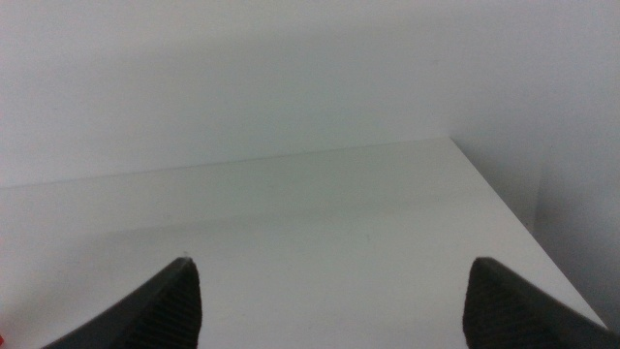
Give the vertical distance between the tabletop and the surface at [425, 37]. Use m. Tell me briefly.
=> The surface at [425, 37] is 0.150 metres above the tabletop.
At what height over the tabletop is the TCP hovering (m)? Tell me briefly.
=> To bring its tips level with the tabletop, the hand must descend 0.187 metres.
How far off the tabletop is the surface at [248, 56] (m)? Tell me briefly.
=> The surface at [248, 56] is 0.148 metres above the tabletop.
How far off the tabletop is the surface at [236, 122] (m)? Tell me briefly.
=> The surface at [236, 122] is 0.057 metres above the tabletop.
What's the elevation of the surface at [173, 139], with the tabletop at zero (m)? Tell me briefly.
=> Relative to the tabletop, the height of the surface at [173, 139] is 0.040 metres.
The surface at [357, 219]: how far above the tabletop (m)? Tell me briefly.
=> Relative to the tabletop, the height of the surface at [357, 219] is 0.000 metres.
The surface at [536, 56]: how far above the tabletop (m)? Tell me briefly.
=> The surface at [536, 56] is 0.109 metres above the tabletop.
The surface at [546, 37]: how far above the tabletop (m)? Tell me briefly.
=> The surface at [546, 37] is 0.134 metres above the tabletop.
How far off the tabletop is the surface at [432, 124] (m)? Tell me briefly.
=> Measured up from the tabletop, the surface at [432, 124] is at 0.023 metres.
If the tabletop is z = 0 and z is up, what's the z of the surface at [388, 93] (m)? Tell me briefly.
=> Relative to the tabletop, the height of the surface at [388, 93] is 0.078 metres.
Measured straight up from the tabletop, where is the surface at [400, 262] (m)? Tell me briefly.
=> Relative to the tabletop, the height of the surface at [400, 262] is 0.000 metres.
